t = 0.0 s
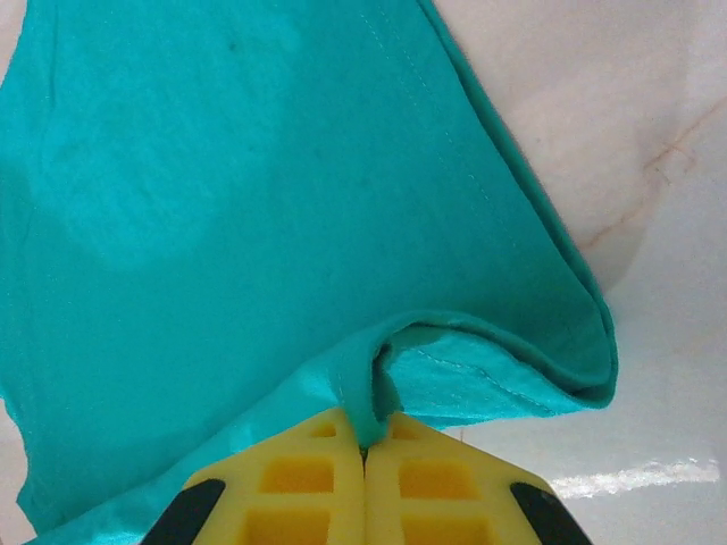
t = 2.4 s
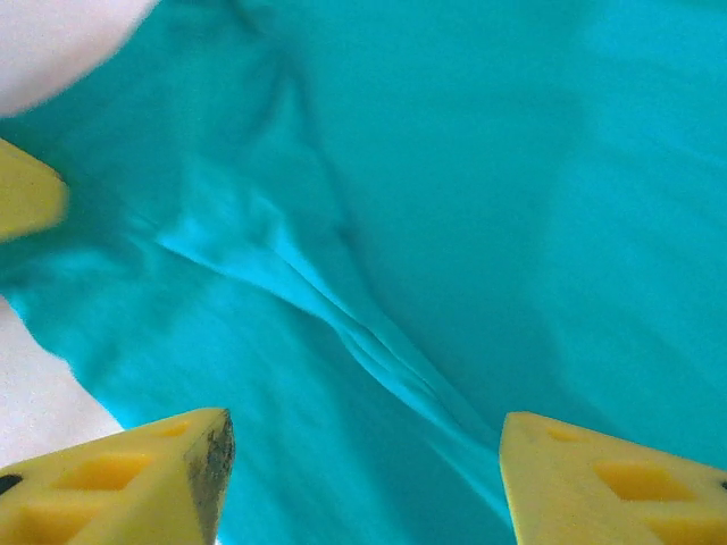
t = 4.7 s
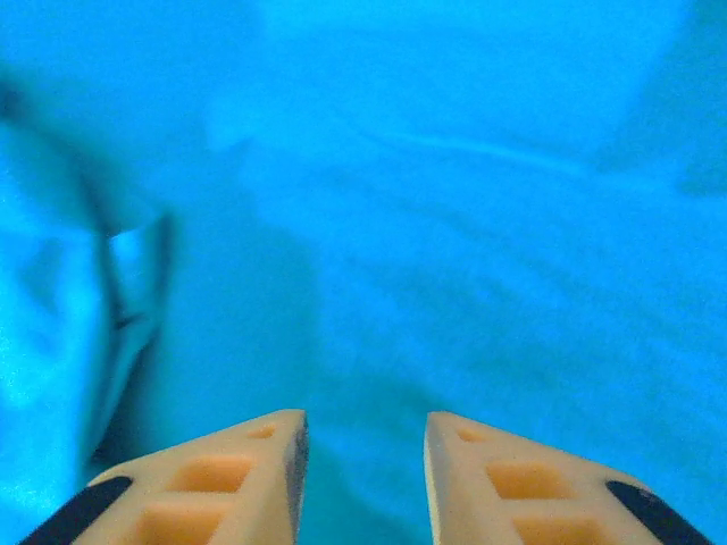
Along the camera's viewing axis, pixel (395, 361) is 12.5 cm out.
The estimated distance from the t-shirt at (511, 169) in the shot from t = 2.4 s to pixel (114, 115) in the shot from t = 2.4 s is 18.1 cm.
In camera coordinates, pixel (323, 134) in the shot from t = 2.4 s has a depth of 19.3 cm.
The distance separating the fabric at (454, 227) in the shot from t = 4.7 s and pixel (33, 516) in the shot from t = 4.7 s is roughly 15.0 cm.
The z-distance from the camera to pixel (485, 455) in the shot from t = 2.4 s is 15.7 cm.
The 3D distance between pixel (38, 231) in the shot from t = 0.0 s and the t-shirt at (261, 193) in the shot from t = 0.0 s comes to 24.4 cm.
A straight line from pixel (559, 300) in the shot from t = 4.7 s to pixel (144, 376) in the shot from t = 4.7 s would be 12.2 cm long.
